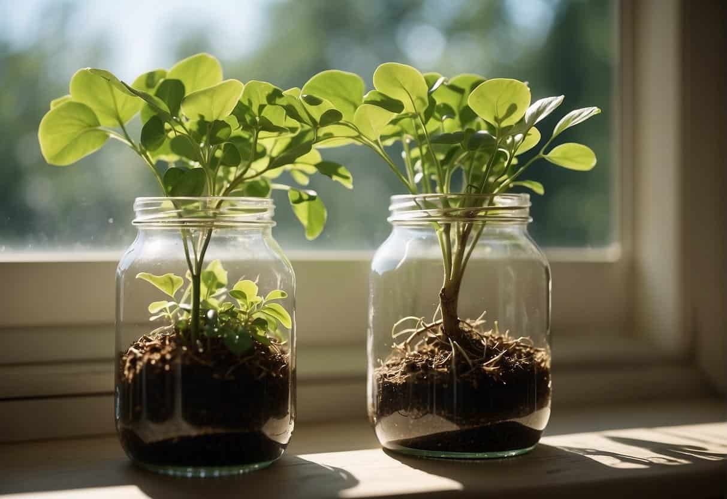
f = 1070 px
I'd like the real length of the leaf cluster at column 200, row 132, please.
7.7 inches

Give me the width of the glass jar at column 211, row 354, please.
4.2 inches

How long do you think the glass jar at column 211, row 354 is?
6.6 inches

